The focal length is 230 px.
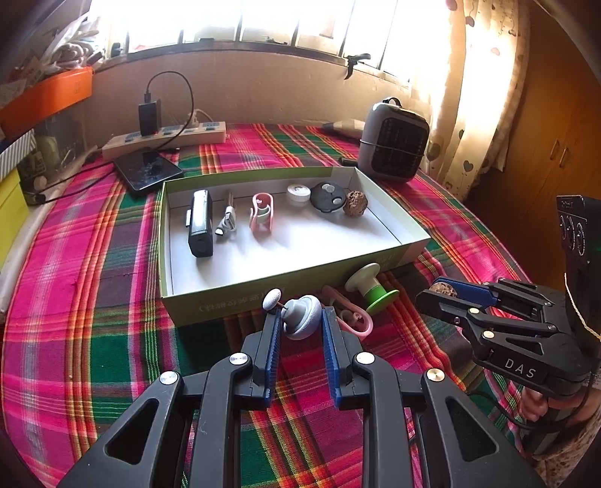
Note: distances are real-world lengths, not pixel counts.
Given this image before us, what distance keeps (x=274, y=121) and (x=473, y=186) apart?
36.46 inches

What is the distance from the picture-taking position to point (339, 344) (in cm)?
8.7

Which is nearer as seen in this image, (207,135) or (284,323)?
(284,323)

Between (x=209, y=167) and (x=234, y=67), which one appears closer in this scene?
(x=209, y=167)

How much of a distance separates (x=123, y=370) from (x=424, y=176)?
1.974ft

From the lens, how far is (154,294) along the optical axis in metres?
0.153

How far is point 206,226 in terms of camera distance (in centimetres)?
17.4

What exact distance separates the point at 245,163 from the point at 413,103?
0.509 m

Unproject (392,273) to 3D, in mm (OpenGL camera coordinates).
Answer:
(91, -18, -216)

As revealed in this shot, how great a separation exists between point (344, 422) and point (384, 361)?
3.10 inches

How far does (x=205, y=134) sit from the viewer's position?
35.3cm

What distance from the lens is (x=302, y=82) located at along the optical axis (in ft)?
1.575

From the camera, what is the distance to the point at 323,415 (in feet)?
0.388

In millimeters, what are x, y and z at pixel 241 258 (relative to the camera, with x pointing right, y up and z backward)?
(-50, -3, -194)

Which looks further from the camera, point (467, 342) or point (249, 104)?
point (249, 104)

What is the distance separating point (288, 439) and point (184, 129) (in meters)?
0.481

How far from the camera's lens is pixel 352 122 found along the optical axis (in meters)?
0.496

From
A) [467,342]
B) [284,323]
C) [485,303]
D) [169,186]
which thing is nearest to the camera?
[284,323]

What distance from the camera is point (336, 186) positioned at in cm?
26.4

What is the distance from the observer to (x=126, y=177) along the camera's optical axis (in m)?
0.241

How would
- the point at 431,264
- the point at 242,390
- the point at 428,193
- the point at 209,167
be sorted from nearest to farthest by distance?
the point at 242,390 < the point at 431,264 < the point at 209,167 < the point at 428,193

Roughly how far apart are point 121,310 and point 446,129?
0.678m

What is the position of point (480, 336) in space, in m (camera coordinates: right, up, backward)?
(0.099, -0.045, -0.093)
